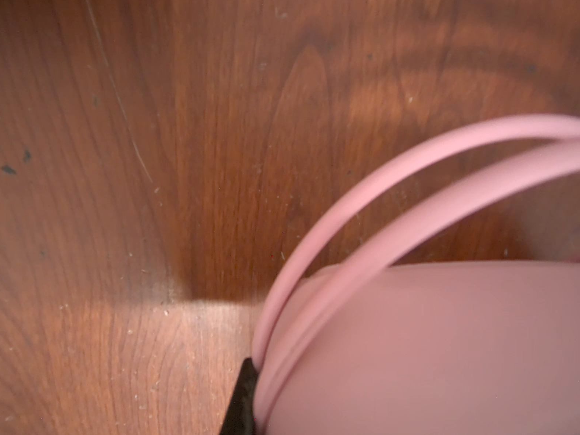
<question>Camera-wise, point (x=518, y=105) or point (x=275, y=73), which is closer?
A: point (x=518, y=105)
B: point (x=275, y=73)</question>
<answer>B</answer>
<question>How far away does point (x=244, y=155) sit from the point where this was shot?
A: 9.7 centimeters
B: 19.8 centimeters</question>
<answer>A</answer>
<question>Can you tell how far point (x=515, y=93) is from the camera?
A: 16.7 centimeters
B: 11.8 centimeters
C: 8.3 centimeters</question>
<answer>B</answer>
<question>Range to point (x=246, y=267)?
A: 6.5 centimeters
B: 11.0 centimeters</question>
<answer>B</answer>
